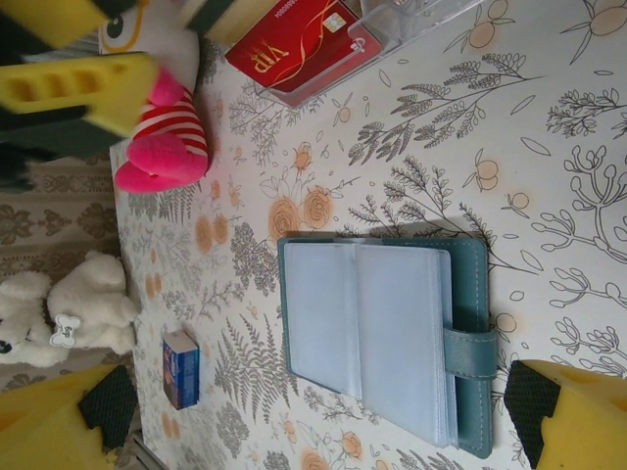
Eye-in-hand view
To line up with the small blue box @ (181,368), the gripper must shift left.
Ignoring sideways offset, the small blue box @ (181,368) is ahead of the fingertips along the tool axis by 257 millimeters.
